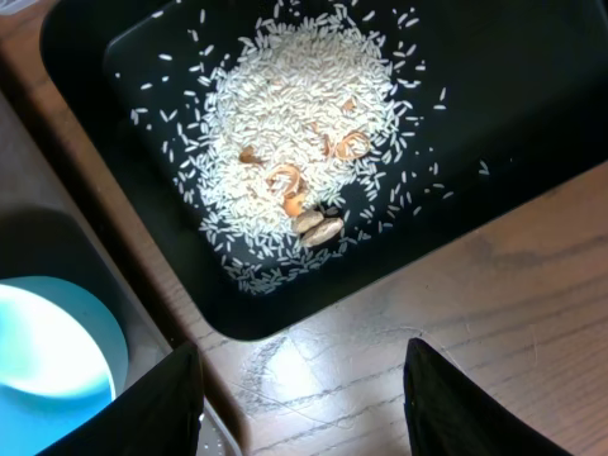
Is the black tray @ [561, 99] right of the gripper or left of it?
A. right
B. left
A
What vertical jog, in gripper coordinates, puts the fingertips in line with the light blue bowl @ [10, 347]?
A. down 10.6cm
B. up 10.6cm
A
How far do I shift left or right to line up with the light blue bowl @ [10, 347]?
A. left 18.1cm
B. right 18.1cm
A
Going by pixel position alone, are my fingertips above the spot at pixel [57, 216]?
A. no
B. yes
A
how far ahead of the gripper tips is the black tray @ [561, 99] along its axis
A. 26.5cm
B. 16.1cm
B
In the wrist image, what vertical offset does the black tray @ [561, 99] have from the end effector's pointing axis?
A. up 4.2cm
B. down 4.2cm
A
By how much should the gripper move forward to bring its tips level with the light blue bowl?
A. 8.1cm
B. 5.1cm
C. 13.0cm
C
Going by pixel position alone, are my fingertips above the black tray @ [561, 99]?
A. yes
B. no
B
